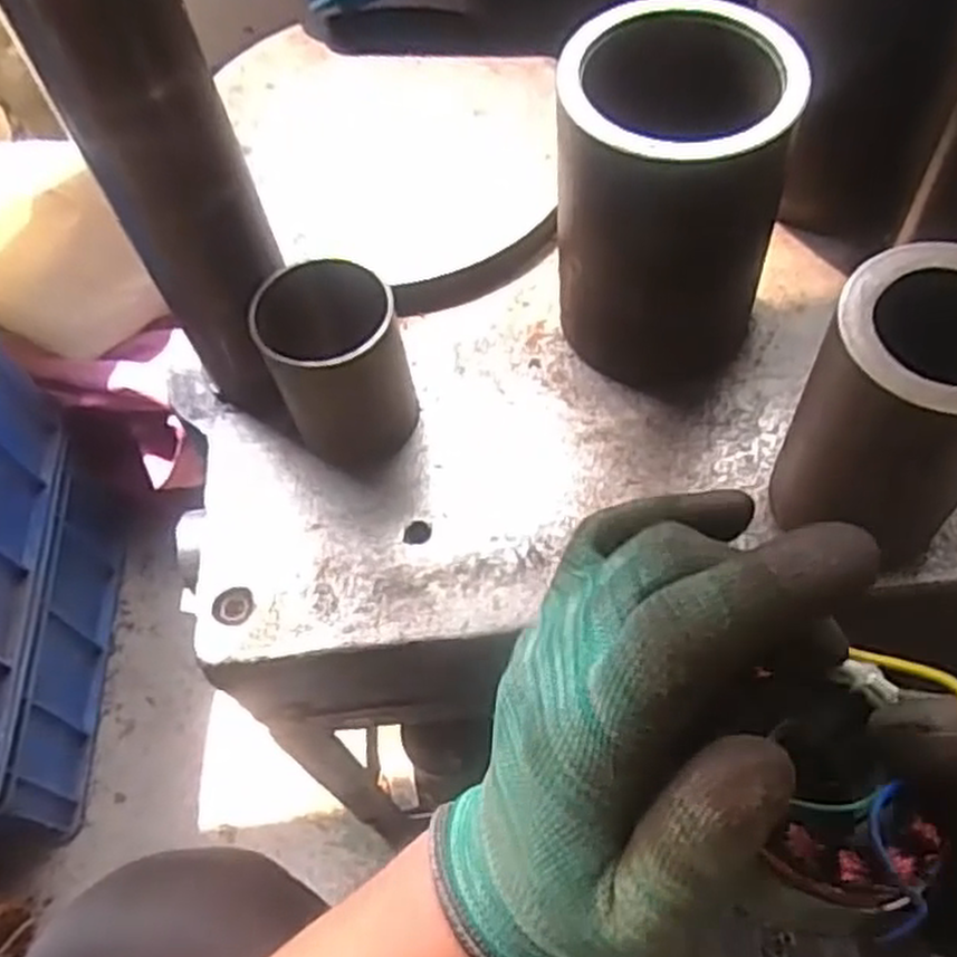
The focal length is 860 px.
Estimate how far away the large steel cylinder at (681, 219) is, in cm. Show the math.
Endpoints: (708, 0), (609, 378)
True size ≈ 20.6 cm
Size in the image = √((708 − 609)² + (378 − 0)²) = 391 px
Depth = focal length × true size / size in the image = 860 × 20.6 / 391 = 45.3 cm
